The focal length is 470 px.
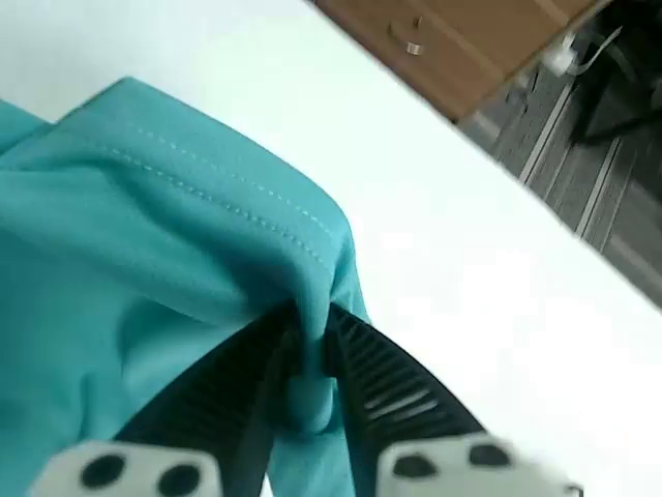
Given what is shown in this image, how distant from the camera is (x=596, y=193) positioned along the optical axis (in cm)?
143.1

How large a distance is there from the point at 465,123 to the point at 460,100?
0.323 ft

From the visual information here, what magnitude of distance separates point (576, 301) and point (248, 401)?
334mm

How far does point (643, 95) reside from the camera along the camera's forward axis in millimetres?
1570

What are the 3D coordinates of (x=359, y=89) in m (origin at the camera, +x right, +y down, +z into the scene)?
(0.013, -0.115, 0.337)

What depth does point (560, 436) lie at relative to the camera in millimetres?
324

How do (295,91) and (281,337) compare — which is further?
(295,91)

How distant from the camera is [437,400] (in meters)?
0.094

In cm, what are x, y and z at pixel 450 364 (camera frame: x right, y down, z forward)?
(7.2, 7.7, 30.8)

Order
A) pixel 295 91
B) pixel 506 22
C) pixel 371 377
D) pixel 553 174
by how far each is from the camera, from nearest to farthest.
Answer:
pixel 371 377 < pixel 295 91 < pixel 506 22 < pixel 553 174

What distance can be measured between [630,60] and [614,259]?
68.8 cm

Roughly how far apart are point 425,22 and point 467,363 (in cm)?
101.9

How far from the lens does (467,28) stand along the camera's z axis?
1.073 m

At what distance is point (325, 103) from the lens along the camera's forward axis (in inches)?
12.73

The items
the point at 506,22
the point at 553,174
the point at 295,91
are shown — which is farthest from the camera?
the point at 553,174

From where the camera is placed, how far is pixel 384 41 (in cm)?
121.0

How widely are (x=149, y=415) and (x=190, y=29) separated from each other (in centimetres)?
27.6

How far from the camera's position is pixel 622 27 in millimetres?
1558

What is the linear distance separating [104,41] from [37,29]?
0.035 meters

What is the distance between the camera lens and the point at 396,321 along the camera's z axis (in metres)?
0.302

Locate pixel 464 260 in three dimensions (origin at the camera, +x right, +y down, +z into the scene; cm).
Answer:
(8.8, 0.8, 33.4)

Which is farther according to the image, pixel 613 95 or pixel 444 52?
pixel 613 95

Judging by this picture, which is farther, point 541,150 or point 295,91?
point 541,150
